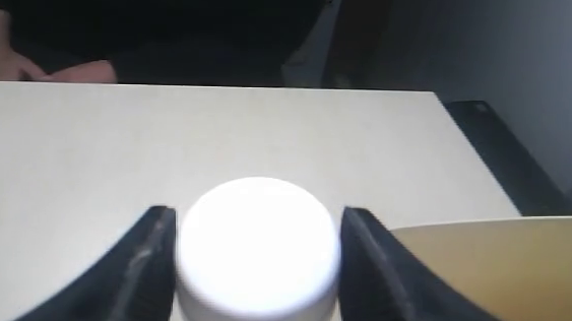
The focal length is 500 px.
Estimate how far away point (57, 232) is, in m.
0.46
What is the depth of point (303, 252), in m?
0.10
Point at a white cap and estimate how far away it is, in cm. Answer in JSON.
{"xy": [242, 307], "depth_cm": 7.5}
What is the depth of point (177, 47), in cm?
75.2
